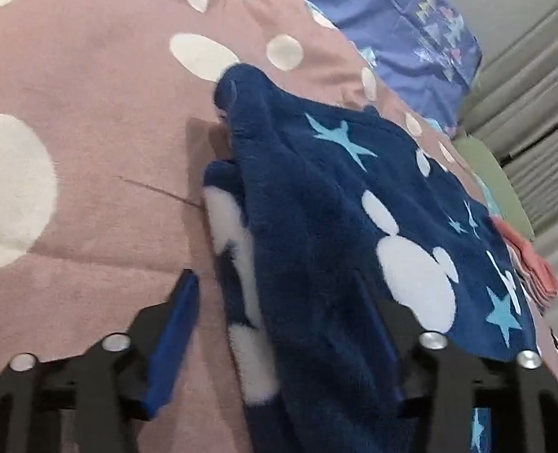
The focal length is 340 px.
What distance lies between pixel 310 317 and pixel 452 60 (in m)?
1.400

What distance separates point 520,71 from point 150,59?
1815mm

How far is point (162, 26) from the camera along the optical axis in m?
0.218

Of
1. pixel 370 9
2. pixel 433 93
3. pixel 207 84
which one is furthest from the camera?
pixel 433 93

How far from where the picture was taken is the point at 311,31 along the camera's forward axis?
0.575 meters

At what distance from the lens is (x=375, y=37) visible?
3.158 feet

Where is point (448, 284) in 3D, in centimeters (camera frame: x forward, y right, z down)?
(17.5, 9.5, 3.4)

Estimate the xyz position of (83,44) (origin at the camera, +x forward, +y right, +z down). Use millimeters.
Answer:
(156, -117, -104)

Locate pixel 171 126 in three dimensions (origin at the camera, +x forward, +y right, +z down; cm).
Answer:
(16.7, -5.6, -5.1)

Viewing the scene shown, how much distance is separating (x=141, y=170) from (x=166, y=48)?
117mm

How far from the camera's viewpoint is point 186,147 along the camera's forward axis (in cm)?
16.6

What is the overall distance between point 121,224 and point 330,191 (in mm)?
83

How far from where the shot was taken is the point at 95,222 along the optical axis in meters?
0.114

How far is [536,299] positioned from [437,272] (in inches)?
28.49

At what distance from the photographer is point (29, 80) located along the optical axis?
12.0 cm

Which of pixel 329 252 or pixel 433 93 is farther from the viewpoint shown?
pixel 433 93

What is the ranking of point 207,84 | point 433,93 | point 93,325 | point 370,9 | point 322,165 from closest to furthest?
1. point 93,325
2. point 322,165
3. point 207,84
4. point 370,9
5. point 433,93

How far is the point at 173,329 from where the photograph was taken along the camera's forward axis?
0.089 metres

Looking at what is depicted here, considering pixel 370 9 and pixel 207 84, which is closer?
pixel 207 84

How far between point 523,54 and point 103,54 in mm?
1939

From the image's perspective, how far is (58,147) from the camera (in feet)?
0.382

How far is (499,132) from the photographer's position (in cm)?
135.9

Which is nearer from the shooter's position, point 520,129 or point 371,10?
point 371,10
